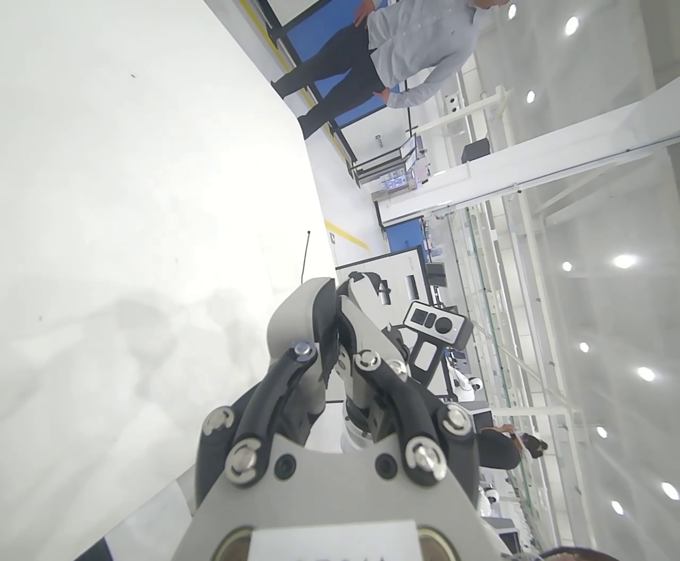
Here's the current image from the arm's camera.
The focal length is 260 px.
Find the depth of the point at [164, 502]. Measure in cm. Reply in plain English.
The point at [164, 502] lies at roughly 18 centimeters from the camera.
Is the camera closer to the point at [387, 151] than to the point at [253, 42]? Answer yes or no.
no
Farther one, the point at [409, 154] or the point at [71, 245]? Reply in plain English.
Ranking the point at [409, 154] and the point at [71, 245] by depth, the farther comes out as the point at [409, 154].
